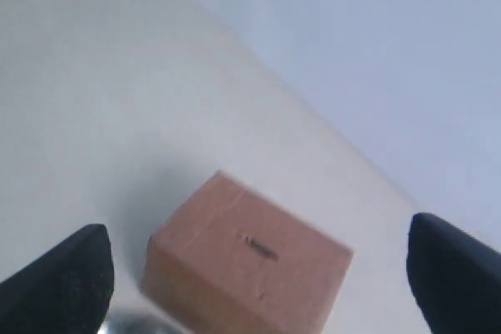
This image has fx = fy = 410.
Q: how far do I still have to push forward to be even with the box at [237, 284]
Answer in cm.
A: 23.9 cm
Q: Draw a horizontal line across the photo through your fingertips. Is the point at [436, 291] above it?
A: no
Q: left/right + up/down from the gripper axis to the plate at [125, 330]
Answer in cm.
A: left: 14.0 cm / down: 29.1 cm
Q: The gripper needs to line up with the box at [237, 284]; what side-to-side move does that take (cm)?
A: left: 1.4 cm
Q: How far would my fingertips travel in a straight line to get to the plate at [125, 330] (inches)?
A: 16.2 in
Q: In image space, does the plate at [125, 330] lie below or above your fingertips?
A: below
